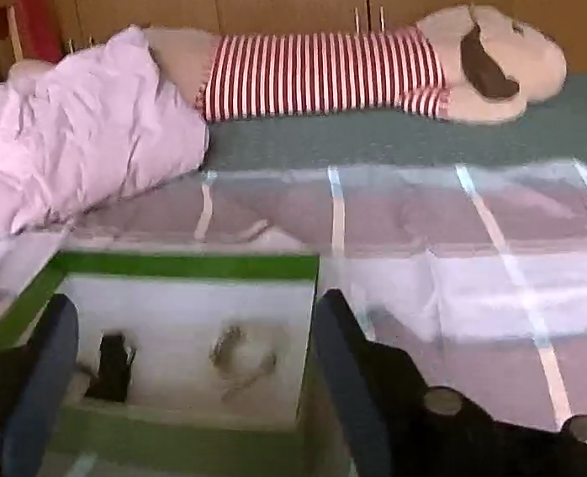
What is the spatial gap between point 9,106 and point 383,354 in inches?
31.26

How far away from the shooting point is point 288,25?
1.214 meters

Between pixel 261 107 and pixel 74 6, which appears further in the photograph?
pixel 74 6

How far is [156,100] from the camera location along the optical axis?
0.782 meters

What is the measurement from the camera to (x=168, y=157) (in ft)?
2.532

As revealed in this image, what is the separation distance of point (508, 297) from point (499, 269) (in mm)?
48

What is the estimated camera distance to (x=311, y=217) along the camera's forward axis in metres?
0.689

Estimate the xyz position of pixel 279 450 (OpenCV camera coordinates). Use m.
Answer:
(-0.005, 0.139, 0.321)

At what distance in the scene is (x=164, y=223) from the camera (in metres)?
0.695

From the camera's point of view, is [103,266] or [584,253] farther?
[584,253]

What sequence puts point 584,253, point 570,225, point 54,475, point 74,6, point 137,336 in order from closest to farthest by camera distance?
point 54,475, point 137,336, point 584,253, point 570,225, point 74,6

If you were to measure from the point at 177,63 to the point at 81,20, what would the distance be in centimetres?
41.5

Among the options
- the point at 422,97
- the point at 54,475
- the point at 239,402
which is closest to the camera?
the point at 54,475

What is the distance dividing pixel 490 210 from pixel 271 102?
55.6 centimetres

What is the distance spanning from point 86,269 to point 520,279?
465mm

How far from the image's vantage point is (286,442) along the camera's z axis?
31.5cm

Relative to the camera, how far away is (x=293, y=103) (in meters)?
1.050

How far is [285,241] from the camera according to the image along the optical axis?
59.4cm

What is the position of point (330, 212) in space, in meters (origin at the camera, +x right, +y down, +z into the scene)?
(0.049, -0.034, 0.695)

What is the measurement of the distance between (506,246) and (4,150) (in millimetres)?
700

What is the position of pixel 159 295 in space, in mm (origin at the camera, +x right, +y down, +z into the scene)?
(-134, 59, 511)

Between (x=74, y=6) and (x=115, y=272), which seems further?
(x=74, y=6)

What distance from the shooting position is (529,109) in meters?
0.986
